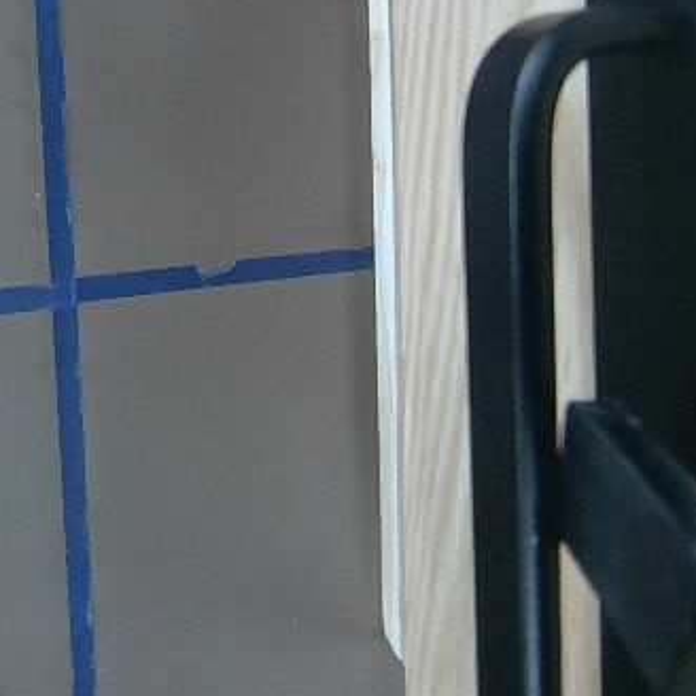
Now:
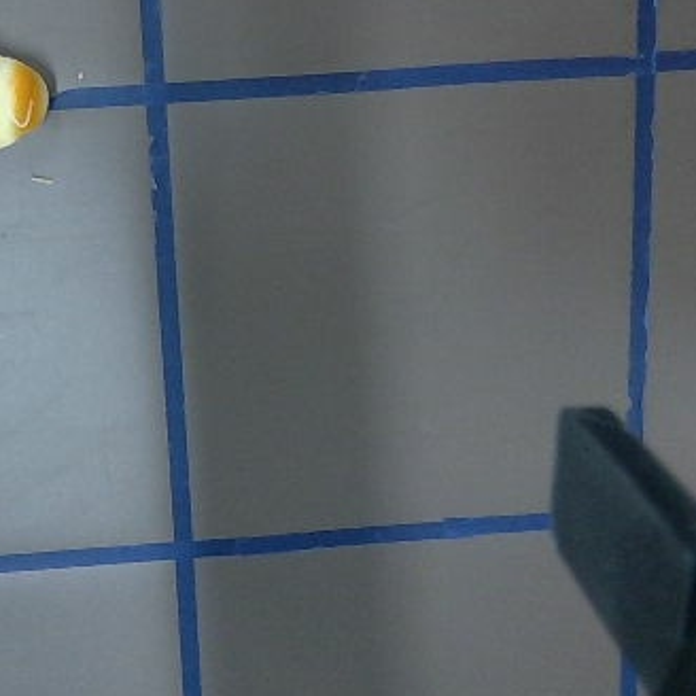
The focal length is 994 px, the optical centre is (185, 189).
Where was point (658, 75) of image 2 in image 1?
[80, 307]
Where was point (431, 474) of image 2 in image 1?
out of view
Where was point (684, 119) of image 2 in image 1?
[119, 360]
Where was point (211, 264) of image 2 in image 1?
out of view
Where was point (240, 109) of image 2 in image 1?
out of view
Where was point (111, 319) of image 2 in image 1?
out of view
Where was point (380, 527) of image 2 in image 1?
out of view
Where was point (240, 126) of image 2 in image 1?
out of view
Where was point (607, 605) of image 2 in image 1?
on the gripper
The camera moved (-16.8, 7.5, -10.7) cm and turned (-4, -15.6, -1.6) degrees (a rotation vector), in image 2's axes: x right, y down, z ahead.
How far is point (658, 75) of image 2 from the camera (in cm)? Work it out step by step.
Match in image 1: (80, 307)
Lens distortion: small
With the camera's turn undone = (80, 307) rotated by (4, 15.6, 1.6) degrees = (350, 238)
Shift in x = 350 − 658 = -308 px
Pixels from centre = 350 − 185 = 165 px
Depth = (focal length × move right − pixels from centre × move ahead) / shift = (994 × (-16.8) − 165 × (-10.7)) / (-308) = (-16699.2 − (-1765.5)) / (-308) = -14933.7 / (-308) = 48.5 cm
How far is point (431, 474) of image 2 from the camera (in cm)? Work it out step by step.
Match in image 1: out of view, so can't triangulate
Estimated depth ≈ 52.0 cm
